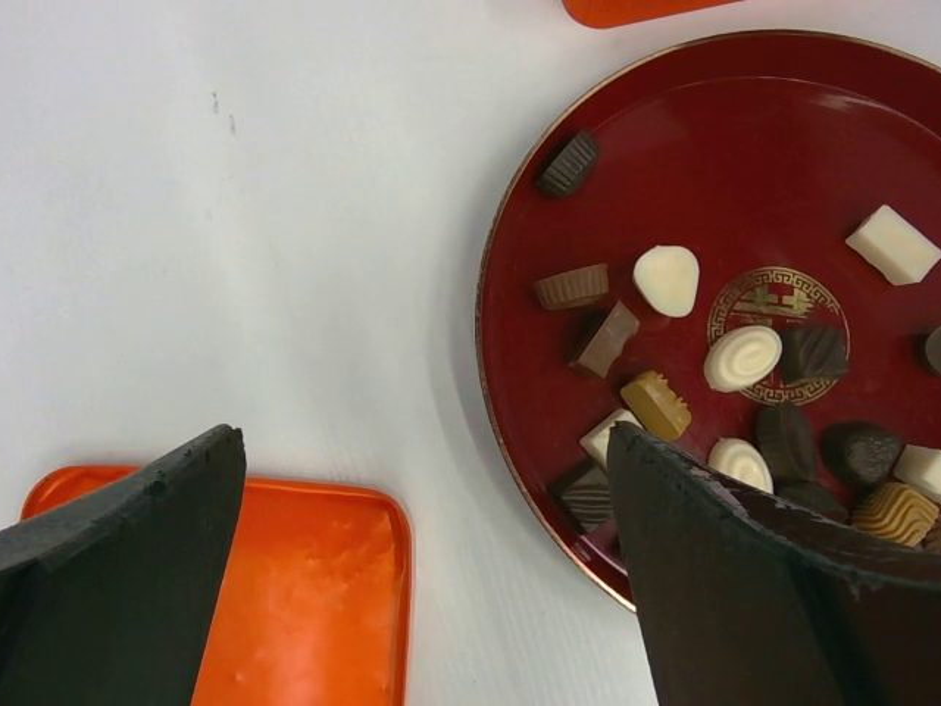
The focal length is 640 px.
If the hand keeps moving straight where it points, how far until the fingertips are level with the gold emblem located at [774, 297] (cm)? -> about 14.0 cm
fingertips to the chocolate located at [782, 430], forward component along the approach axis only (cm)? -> about 7.5 cm
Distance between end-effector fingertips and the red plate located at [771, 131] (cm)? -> about 28.8 cm
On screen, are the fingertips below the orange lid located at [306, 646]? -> no
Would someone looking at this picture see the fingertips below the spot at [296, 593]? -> no
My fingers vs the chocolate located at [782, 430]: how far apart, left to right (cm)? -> 16.2 cm right
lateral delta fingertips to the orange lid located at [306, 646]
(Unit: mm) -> 56 mm left
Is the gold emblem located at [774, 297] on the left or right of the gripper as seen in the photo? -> right
